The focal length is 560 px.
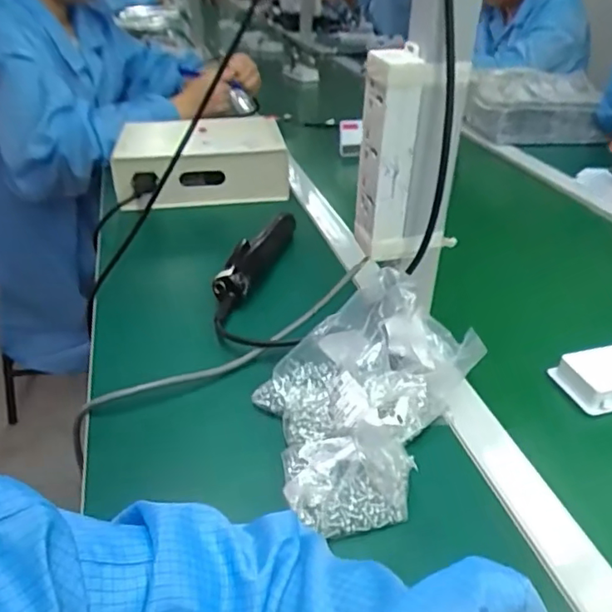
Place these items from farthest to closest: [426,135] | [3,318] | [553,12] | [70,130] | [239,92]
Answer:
[553,12] > [3,318] > [239,92] > [70,130] > [426,135]

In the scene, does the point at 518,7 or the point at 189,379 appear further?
the point at 518,7

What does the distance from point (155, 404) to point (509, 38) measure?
1.70 m

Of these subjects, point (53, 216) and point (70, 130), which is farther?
point (53, 216)

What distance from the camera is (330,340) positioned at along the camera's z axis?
0.54m

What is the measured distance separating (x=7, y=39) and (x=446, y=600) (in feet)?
4.32

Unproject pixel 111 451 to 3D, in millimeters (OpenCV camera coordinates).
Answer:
(-167, 125, 484)

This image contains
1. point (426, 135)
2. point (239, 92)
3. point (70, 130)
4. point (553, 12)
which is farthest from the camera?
point (553, 12)

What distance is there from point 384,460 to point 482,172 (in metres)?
0.91

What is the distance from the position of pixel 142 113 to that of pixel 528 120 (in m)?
0.78

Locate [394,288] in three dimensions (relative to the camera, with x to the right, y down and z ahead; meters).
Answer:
(0.077, -0.015, 0.488)

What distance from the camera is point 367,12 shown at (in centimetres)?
264.8

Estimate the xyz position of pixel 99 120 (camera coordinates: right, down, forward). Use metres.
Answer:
(-0.398, -0.357, 1.088)

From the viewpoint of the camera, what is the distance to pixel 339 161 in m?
1.15

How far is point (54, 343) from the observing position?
1494 mm

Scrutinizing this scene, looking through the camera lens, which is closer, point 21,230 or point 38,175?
point 38,175

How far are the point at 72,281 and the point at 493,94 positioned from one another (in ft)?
3.61

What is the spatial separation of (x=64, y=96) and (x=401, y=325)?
2.871 feet

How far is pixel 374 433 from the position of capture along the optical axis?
413mm

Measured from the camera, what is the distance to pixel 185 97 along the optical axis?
3.778 ft

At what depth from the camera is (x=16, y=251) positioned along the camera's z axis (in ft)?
4.52

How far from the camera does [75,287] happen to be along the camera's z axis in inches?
55.59

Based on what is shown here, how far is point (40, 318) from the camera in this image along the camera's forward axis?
1.52 meters
